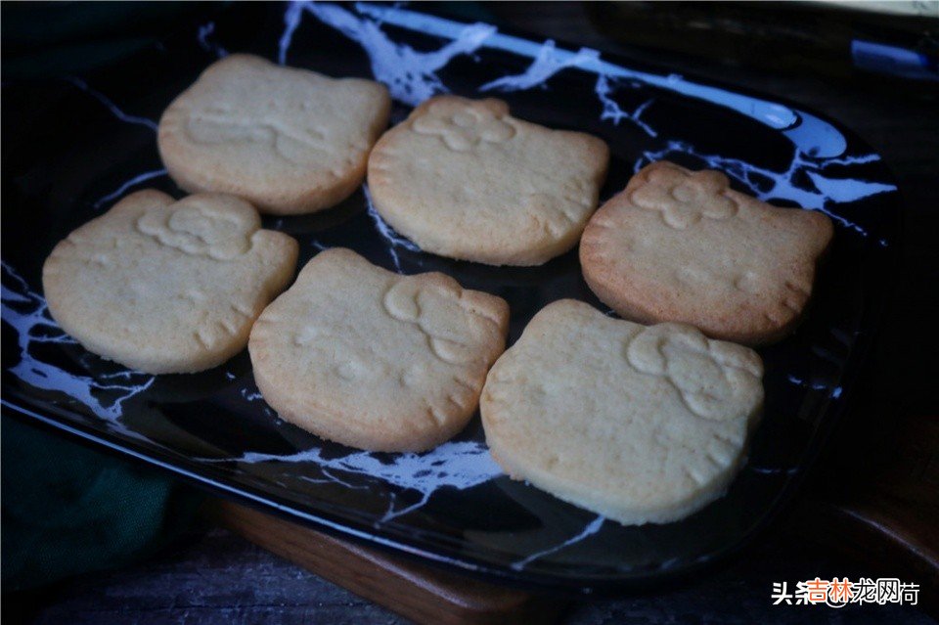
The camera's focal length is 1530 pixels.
[request] width check, the cookie with flower imprint at x=622, y=413 vs 0.037 metres: is it wider
Yes or no?
[reply] yes
